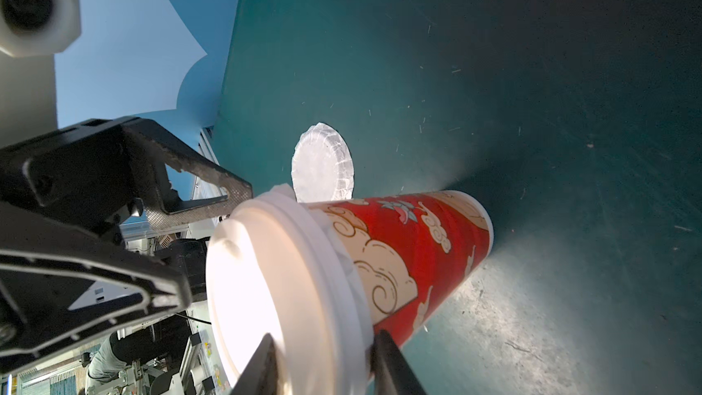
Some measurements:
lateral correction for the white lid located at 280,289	Left: 0.5 inches
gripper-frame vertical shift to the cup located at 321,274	Up: 1.2 inches
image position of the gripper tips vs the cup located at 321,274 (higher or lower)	Lower
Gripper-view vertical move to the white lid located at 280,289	Up
